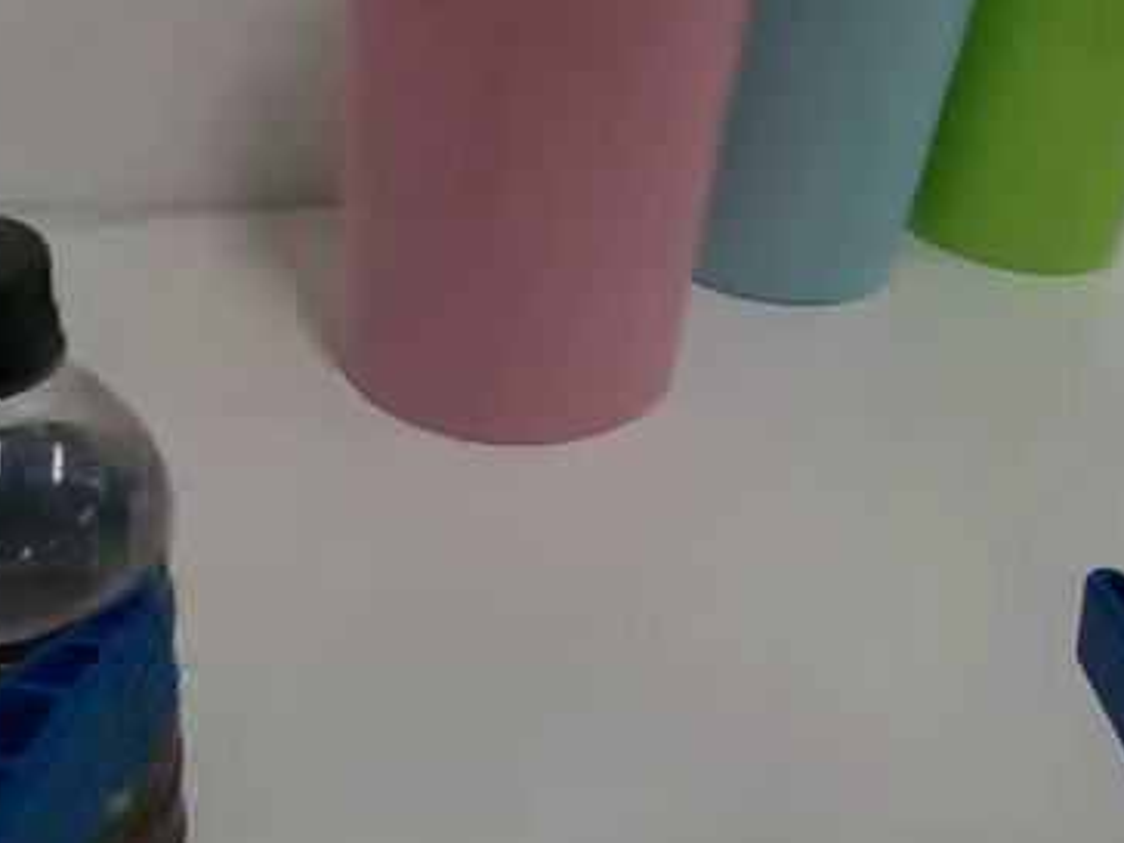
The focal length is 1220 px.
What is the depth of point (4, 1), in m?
0.541
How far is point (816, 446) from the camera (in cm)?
52.3
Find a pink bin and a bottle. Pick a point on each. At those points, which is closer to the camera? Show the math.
Pink bin: at (538, 134), depth ≈ 42.4 cm
Bottle: at (20, 501), depth ≈ 22.0 cm
Depths: 22.0 < 42.4
Closer: bottle
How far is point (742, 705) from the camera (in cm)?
38.3
